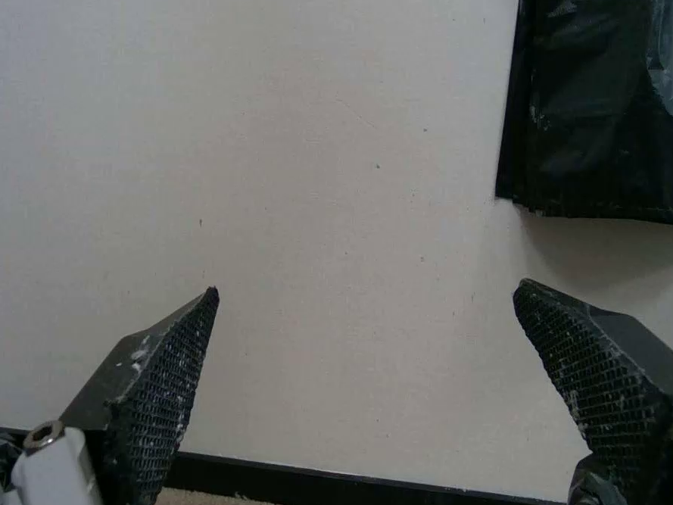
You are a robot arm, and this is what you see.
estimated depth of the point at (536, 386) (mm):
549
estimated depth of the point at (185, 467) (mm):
617
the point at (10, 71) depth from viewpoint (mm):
555
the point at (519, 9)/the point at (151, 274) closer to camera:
point at (519, 9)
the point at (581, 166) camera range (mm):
439
